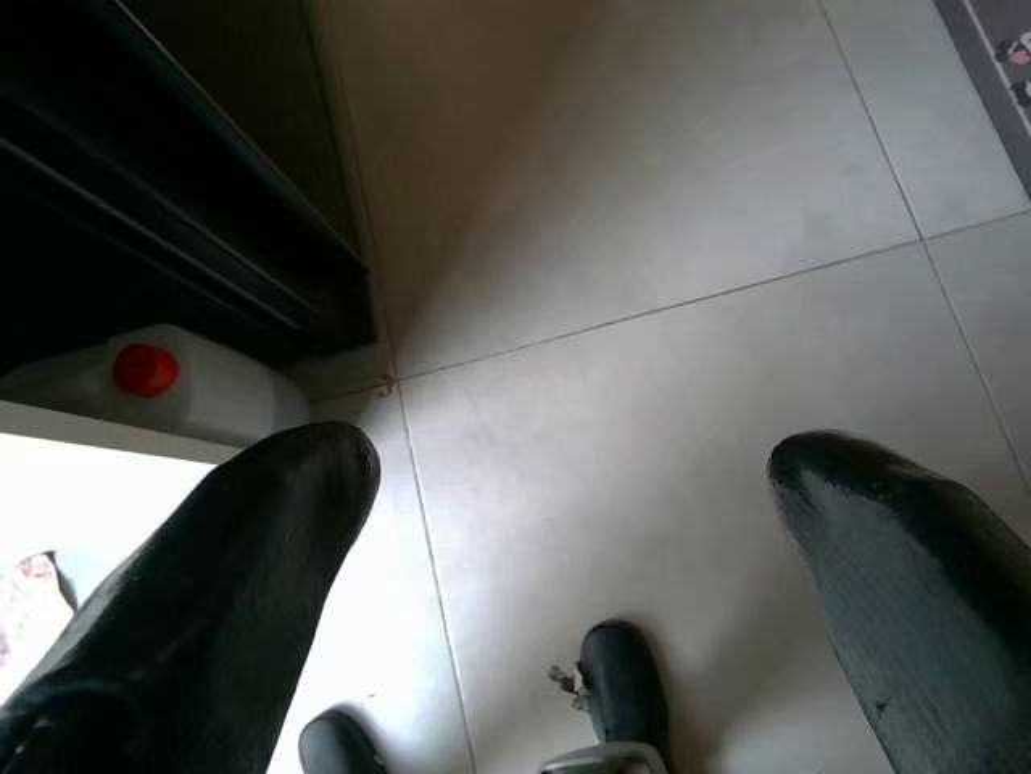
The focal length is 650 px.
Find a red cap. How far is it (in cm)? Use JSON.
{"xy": [153, 379], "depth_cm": 49.5}
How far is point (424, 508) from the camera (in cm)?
68.9
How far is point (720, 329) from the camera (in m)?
0.684
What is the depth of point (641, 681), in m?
0.598
